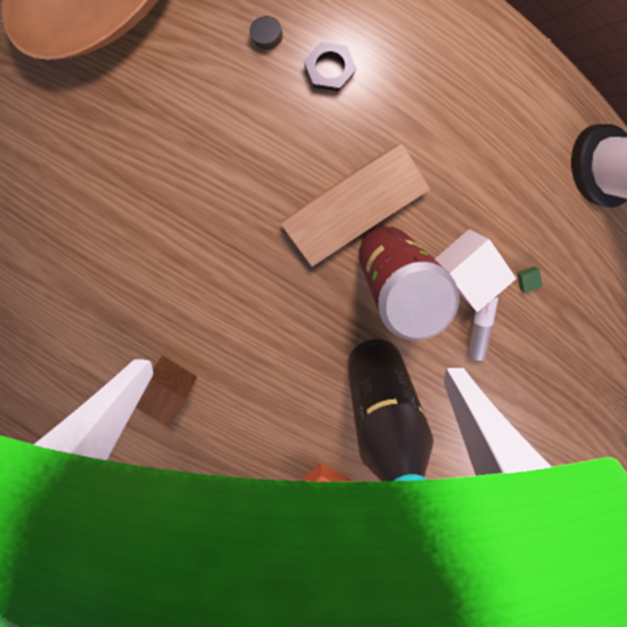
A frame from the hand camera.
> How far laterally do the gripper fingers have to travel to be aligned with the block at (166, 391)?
0.152 meters left.
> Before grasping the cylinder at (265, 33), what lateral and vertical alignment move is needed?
0.042 meters left and 0.171 meters up.
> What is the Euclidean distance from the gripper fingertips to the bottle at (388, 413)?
0.179 meters.
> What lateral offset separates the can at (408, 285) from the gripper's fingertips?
0.058 meters right.
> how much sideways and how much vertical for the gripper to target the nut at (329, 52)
0.011 meters right and 0.153 meters up.
